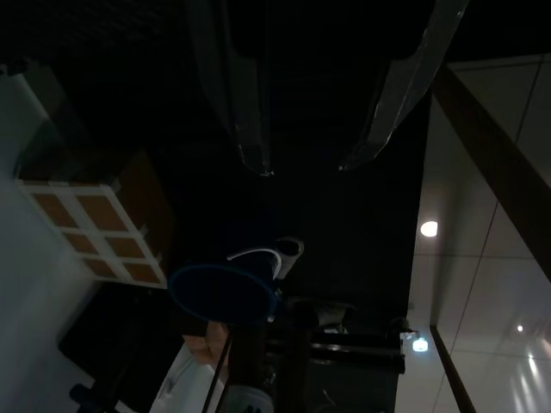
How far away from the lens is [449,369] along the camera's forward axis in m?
1.073

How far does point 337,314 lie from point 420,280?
312 millimetres

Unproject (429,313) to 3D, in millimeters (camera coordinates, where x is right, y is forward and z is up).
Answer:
(537, 1175, -353)

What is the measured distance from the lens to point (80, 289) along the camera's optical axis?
37.22 inches

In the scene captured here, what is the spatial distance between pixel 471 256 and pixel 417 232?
0.594 ft

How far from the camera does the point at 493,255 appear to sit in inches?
37.83

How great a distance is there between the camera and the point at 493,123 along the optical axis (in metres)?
0.417

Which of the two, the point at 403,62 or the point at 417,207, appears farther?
the point at 417,207

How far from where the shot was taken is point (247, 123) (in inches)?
3.06

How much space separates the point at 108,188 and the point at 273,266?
0.453 meters

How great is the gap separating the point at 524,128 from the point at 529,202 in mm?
519

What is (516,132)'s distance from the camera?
744mm

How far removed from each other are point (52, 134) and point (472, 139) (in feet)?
2.992

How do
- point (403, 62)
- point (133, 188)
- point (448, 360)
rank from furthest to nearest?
point (448, 360) > point (133, 188) > point (403, 62)

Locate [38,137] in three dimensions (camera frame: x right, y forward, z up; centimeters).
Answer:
(-56.1, 82.6, 17.6)

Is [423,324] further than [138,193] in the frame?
Yes

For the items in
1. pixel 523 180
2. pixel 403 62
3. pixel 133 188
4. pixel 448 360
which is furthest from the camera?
pixel 448 360

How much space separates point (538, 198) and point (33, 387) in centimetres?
106.6

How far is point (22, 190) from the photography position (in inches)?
30.60

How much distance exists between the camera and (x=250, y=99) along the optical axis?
7.2 centimetres

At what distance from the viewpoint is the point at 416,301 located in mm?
1146

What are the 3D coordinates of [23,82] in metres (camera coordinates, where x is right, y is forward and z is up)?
(-0.572, 0.795, 0.296)

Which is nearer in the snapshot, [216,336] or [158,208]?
[158,208]
